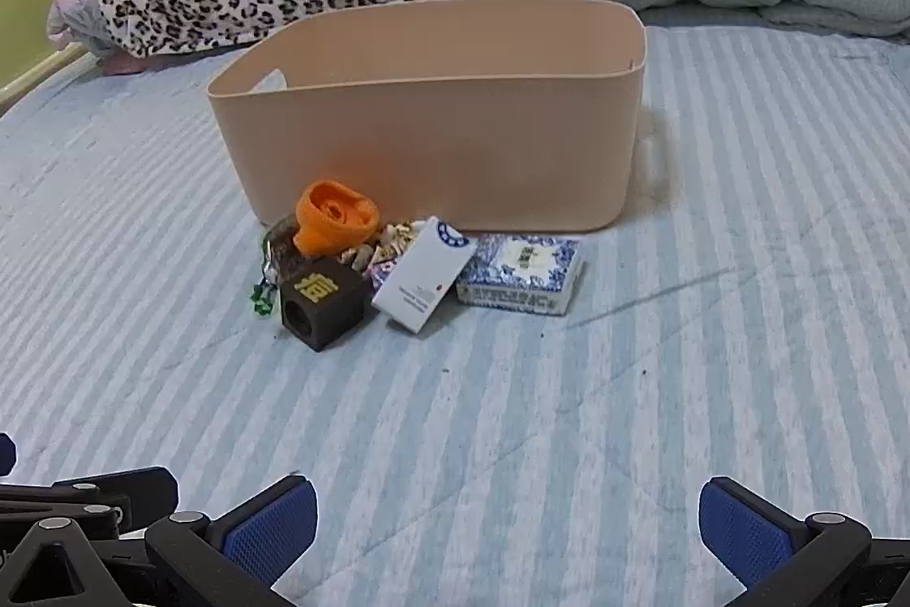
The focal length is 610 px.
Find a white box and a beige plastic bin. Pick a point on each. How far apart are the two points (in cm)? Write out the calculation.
White box: pixel (425, 274), depth ≈ 32.1 cm
Beige plastic bin: pixel (430, 114), depth ≈ 32.5 cm
Gap in the image plane ≈ 9.3 cm
Depth gap = 32.5 - 32.1 = 0.4 cm
Straight-line distance = √(gap in the image plane² + depth gap²) = √(9.3² + 0.4²) = 9.3 cm
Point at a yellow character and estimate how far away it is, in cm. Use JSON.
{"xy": [324, 305], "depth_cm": 31.3}
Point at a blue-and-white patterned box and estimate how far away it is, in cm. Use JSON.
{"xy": [521, 272], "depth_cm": 32.9}
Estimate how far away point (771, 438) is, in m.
0.263
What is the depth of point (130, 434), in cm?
28.9
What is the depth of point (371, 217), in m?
0.355
